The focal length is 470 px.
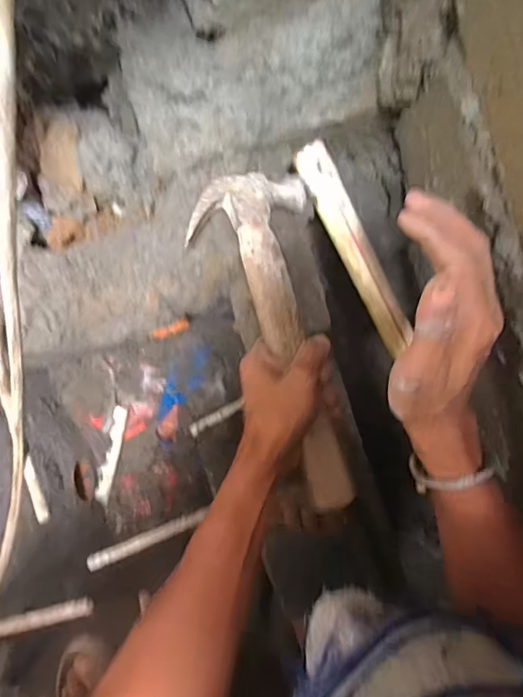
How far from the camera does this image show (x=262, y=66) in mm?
408

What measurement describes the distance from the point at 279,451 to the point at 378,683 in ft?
0.69

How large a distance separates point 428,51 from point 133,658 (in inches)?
18.22

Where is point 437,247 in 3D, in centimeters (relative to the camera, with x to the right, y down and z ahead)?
(10.2, -5.9, 27.1)

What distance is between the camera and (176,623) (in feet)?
1.03

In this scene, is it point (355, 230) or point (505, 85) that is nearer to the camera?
point (505, 85)

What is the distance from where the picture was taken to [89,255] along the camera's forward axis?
494 mm

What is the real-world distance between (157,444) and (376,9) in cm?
73.5

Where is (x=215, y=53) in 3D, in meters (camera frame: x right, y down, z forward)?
(-0.039, -0.251, 0.397)

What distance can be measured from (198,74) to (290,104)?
84 mm

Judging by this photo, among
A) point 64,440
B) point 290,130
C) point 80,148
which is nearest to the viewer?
point 290,130

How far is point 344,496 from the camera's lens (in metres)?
0.39

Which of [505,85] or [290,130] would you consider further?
[290,130]

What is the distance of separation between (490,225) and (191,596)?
0.33 metres

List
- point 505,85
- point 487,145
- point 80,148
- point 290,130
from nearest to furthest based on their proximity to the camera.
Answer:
1. point 505,85
2. point 487,145
3. point 290,130
4. point 80,148

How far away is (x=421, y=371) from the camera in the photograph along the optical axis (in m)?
0.27

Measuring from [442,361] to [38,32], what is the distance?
46.1cm

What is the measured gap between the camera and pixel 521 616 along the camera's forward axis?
298 mm

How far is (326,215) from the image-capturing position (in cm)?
45.7

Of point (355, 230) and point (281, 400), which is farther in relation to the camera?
point (355, 230)

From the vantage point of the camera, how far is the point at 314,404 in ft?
1.26

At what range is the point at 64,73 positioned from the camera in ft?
1.59

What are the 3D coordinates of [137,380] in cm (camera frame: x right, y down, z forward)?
(-23.3, 6.0, 88.0)
